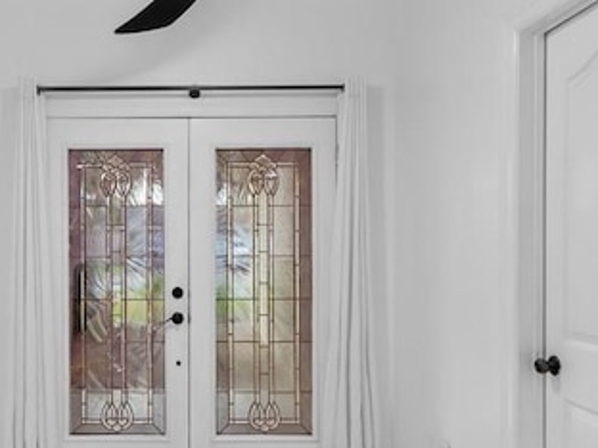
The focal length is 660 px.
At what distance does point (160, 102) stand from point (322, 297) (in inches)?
54.0

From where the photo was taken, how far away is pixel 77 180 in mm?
3454

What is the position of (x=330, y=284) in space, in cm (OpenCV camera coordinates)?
(15, 32, 356)

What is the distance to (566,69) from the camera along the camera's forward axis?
2229mm

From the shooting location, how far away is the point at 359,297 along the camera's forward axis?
11.5 ft

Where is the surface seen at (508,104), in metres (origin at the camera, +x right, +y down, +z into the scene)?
(0.69, -0.40, 2.38)

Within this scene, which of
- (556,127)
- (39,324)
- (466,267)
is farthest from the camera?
(39,324)

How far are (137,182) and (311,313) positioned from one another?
46.7 inches

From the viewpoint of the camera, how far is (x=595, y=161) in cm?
208

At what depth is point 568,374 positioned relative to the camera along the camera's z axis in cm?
220

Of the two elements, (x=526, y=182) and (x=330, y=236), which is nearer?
(x=526, y=182)

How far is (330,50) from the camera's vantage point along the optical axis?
3.66 m

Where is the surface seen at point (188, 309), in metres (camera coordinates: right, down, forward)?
(-0.60, 0.46, 3.51)

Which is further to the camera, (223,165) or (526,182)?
(223,165)

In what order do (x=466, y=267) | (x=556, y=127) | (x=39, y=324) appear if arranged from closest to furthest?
(x=556, y=127)
(x=466, y=267)
(x=39, y=324)

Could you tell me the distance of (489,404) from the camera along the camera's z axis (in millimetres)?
2517

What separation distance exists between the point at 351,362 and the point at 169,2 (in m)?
1.98

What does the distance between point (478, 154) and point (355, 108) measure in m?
1.03

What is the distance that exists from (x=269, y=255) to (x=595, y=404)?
1.89m

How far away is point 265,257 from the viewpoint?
3604mm

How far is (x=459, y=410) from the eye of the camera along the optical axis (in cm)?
280

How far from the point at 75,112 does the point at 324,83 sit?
134 cm

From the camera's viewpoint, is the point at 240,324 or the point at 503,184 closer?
the point at 503,184
